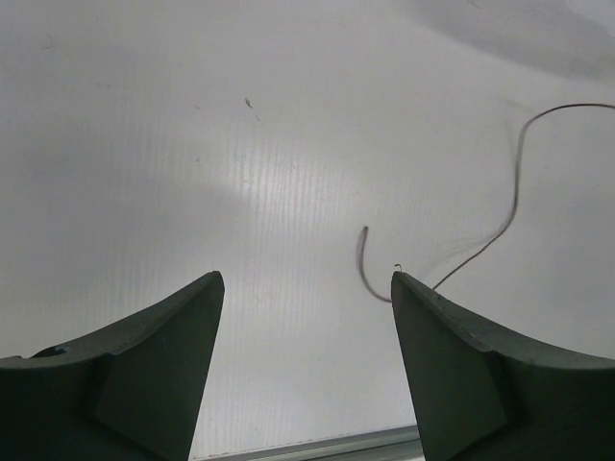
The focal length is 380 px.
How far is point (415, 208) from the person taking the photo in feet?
1.031

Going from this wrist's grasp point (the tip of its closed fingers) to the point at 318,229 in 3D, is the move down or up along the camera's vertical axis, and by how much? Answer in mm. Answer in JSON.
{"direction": "up", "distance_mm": 23}

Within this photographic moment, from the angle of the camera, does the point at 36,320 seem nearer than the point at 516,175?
Yes

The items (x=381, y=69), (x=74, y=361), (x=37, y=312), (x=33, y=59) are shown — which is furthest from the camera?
(x=381, y=69)

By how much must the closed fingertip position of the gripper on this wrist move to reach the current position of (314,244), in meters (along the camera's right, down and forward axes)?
(0.006, -0.011, 0.138)

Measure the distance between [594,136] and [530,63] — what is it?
0.384ft

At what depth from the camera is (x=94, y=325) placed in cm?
24.2

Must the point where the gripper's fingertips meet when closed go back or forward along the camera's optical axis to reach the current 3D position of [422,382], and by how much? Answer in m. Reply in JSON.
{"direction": "back", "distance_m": 0.038}

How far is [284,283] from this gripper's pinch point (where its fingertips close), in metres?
0.138

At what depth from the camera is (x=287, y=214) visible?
27.4 cm

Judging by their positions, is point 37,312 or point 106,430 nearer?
point 106,430

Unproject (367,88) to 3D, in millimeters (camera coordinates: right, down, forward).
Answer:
(42, -108, 276)

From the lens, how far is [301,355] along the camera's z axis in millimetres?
304

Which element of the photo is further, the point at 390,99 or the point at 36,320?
the point at 390,99

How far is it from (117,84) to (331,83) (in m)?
0.137

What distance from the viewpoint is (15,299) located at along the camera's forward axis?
22.3cm

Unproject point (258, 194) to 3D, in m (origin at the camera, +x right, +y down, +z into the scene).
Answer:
(-0.035, -0.029, 0.263)

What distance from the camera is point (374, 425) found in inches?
13.84

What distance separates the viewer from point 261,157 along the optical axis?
0.259 meters

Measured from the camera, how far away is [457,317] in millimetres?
95

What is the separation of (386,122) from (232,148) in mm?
120

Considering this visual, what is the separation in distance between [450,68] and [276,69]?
144 millimetres

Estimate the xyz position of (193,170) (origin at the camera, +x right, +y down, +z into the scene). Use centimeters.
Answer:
(-7.5, -4.3, 24.4)

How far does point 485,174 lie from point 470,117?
5.3 centimetres

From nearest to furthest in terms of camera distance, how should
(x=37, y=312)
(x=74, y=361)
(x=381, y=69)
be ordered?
(x=74, y=361)
(x=37, y=312)
(x=381, y=69)

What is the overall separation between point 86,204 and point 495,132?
32.2cm

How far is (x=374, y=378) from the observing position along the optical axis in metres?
0.338
